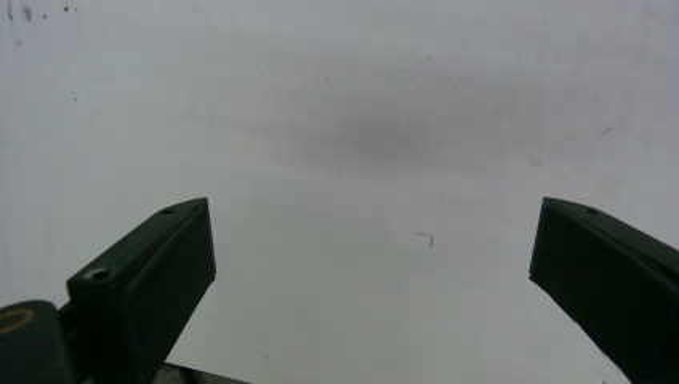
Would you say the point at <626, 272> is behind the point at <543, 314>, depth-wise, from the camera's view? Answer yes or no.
No
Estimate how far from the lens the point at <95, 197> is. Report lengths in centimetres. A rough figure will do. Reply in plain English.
Looks like 18 cm.
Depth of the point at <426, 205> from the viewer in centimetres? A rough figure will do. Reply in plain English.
Somewhere near 15 cm.
